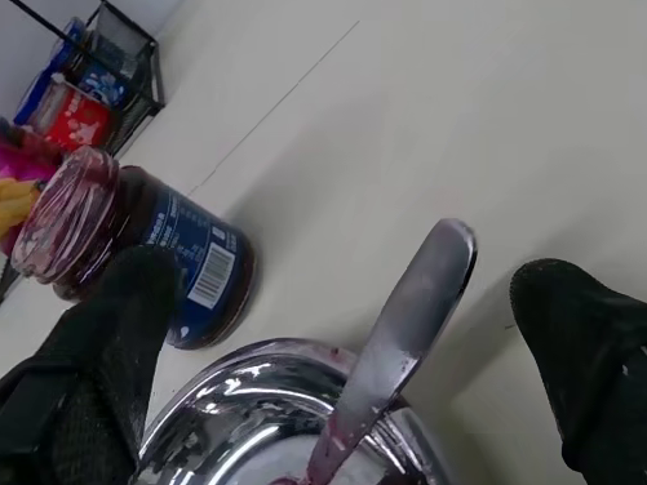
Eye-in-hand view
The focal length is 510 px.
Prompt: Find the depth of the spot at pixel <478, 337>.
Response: 0.138 meters

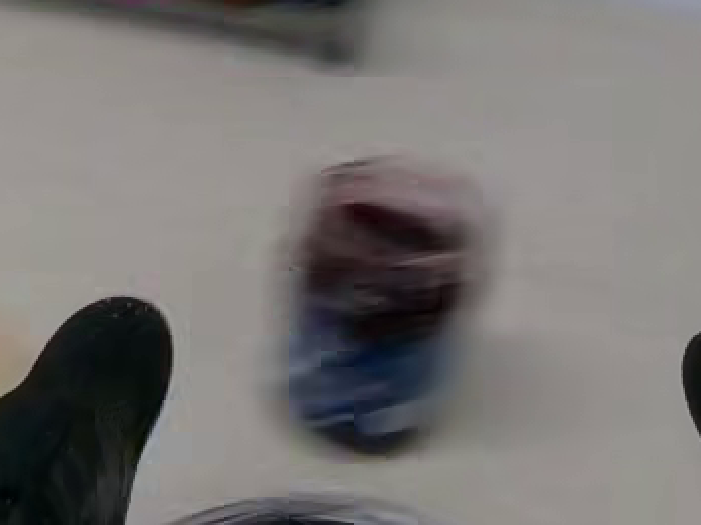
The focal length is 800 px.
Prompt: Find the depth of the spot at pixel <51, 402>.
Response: 0.076 meters

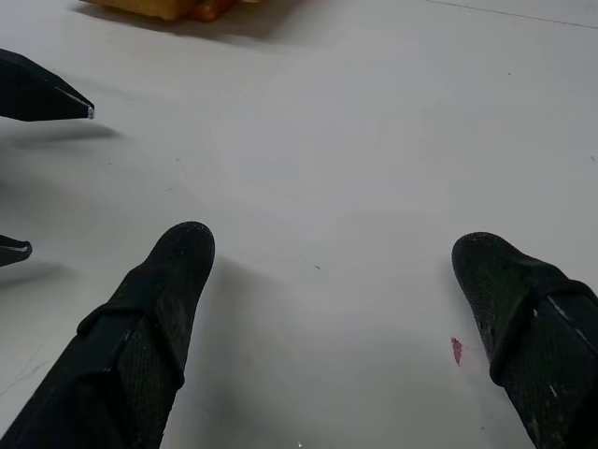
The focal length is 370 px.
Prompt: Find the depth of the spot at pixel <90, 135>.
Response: 0.169 meters

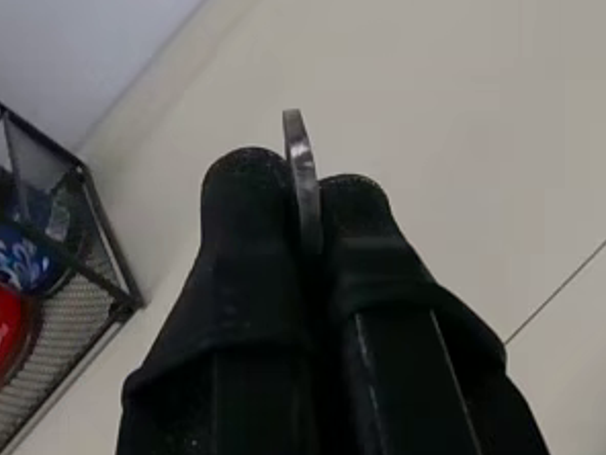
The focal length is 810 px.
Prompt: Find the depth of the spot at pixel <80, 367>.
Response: 0.383 meters

